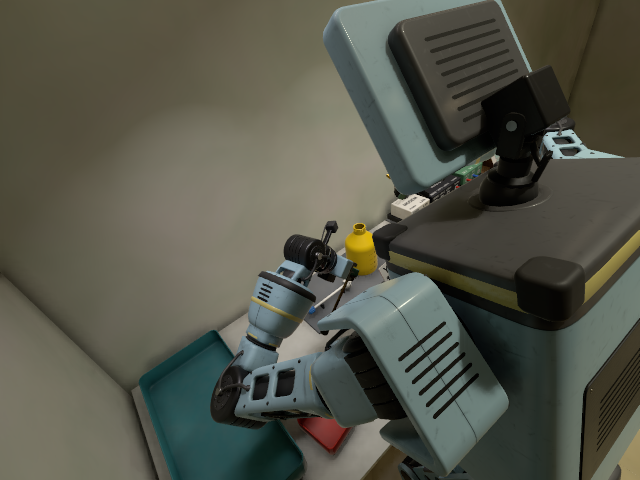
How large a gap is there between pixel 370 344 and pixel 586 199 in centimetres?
31.0

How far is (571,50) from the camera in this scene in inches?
81.05

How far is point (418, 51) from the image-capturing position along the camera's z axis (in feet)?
1.125

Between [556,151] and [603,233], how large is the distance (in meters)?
0.504

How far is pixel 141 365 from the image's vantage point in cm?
90.9

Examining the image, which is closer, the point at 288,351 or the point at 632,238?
the point at 632,238

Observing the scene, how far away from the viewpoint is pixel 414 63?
341 mm

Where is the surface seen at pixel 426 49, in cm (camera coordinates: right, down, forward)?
(12.1, -21.6, 34.8)

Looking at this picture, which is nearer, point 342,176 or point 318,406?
point 318,406

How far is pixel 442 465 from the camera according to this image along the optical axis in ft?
0.920

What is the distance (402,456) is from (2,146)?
64.72 inches

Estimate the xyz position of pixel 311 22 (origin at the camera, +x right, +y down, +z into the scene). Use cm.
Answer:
(-2.3, -58.6, 83.0)

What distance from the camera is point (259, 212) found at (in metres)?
0.964

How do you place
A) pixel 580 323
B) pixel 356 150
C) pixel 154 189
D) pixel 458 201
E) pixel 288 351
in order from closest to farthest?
pixel 580 323
pixel 458 201
pixel 154 189
pixel 288 351
pixel 356 150

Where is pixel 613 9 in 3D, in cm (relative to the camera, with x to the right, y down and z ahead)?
(191.9, -150.7, 201.2)

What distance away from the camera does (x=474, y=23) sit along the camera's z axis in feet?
1.278

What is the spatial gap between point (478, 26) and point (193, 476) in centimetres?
100.0

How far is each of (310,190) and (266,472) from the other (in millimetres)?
792

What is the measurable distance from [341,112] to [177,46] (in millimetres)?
519

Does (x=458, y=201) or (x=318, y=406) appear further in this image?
(x=458, y=201)

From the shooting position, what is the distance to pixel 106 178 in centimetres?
67.2

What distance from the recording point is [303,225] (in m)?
1.108

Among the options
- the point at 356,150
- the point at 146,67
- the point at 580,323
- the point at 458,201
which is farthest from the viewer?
the point at 356,150
